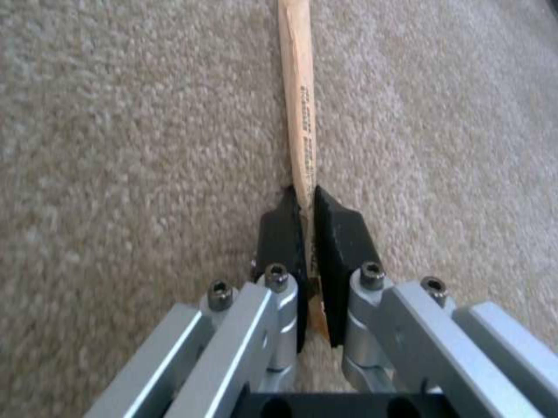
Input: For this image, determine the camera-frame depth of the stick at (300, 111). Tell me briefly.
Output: It's roughly 5.3 in from the lens.
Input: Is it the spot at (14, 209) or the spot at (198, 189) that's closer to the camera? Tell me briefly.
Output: The closer one is the spot at (14, 209).
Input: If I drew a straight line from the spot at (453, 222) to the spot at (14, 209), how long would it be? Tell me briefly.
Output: I get 8.7 in.
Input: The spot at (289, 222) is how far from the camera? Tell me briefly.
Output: That's 4.4 in.
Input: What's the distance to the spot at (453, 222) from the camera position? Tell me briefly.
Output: The camera is 7.3 in from the spot at (453, 222).
